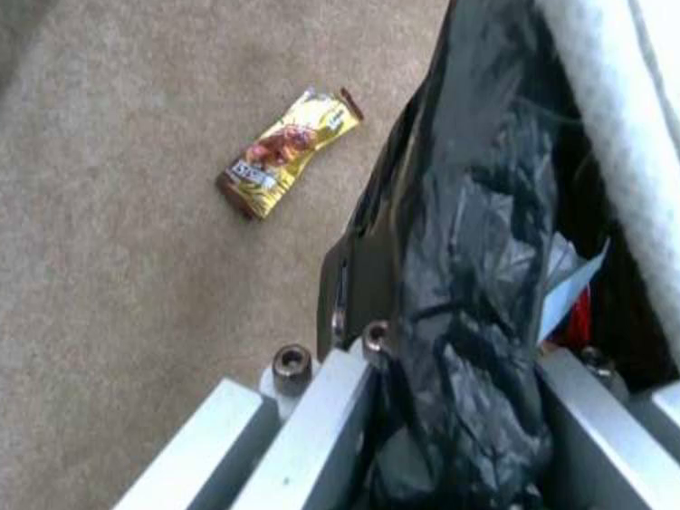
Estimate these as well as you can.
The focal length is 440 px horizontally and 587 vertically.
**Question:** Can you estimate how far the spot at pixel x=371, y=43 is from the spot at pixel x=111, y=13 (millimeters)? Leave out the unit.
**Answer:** 364

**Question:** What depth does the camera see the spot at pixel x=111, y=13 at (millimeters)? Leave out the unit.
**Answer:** 558

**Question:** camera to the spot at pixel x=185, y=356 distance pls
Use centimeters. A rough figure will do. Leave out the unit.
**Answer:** 49

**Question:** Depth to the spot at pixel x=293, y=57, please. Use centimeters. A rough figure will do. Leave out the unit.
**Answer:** 64

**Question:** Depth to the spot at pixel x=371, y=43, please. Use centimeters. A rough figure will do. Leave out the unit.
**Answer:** 70

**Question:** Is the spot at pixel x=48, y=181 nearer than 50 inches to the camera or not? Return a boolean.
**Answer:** true

